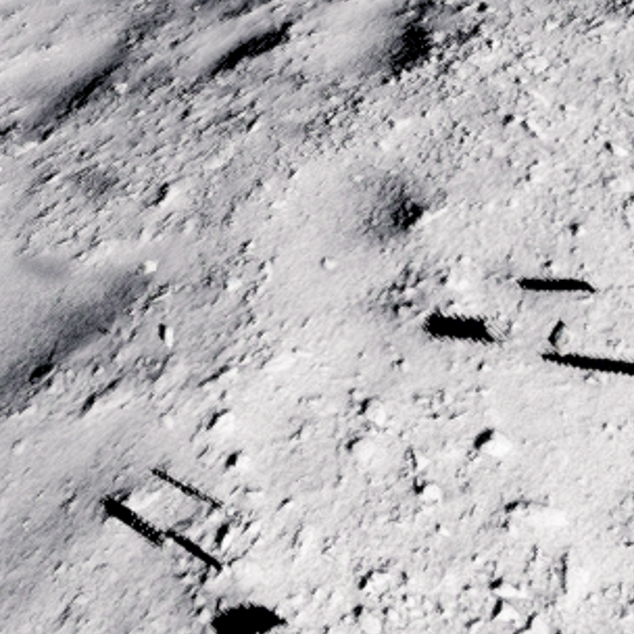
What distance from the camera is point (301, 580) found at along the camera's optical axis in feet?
5.03

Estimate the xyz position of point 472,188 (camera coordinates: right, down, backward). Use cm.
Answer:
(55, -47, -239)

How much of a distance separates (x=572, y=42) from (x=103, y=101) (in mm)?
2635

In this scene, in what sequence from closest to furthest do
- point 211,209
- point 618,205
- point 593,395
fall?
point 593,395 → point 618,205 → point 211,209

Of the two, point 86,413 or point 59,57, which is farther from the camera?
point 59,57

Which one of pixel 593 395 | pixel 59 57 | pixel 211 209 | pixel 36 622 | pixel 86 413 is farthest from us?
pixel 59 57

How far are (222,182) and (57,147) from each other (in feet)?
4.45

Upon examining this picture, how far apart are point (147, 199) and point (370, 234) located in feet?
3.72

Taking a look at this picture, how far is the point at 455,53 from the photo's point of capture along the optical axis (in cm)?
319

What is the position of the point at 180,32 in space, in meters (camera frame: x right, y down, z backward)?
(-0.97, -2.02, -4.47)

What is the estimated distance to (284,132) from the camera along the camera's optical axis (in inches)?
119

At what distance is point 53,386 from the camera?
7.16 feet

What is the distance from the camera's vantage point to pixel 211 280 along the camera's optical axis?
7.77ft

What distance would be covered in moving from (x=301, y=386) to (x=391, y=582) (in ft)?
1.94

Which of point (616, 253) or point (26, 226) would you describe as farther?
point (26, 226)

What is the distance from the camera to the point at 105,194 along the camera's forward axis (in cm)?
304

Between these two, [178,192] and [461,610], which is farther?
[178,192]

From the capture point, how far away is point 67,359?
89.1 inches

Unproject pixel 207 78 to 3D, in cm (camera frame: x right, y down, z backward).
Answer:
(-64, -140, -373)

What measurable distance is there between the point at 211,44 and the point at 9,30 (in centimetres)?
206

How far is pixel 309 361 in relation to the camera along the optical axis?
1987mm

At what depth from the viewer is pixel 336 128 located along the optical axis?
293cm

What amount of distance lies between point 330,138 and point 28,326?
4.82 ft
